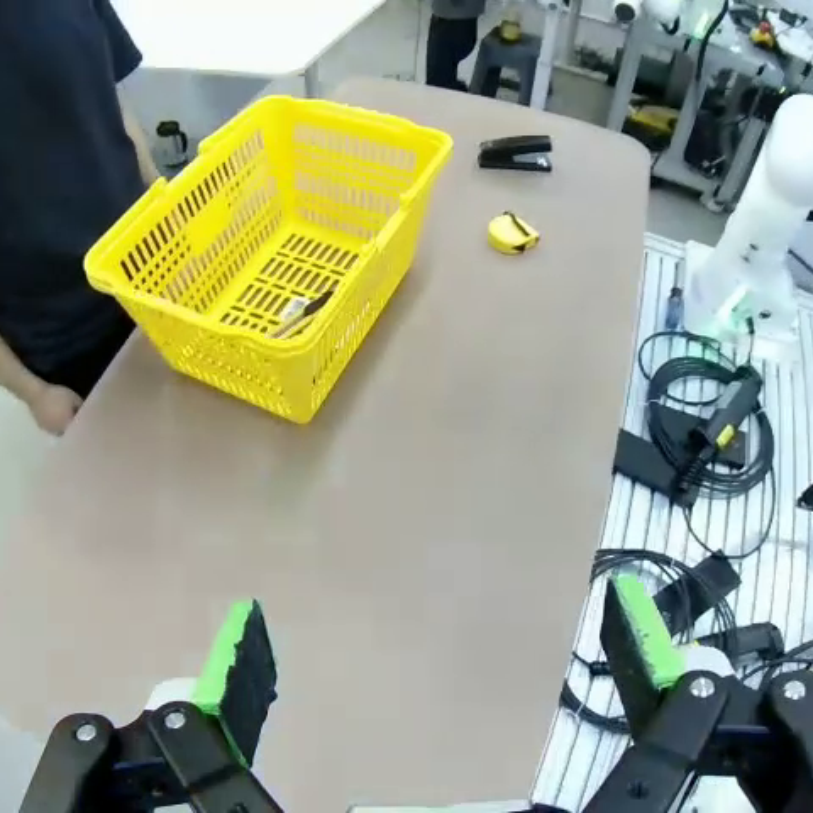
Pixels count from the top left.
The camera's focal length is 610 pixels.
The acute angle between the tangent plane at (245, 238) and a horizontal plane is 84°.
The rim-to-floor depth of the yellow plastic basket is 18.6 cm.
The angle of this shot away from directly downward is 33°.
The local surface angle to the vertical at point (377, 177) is 9°.
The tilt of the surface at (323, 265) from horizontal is 2°.
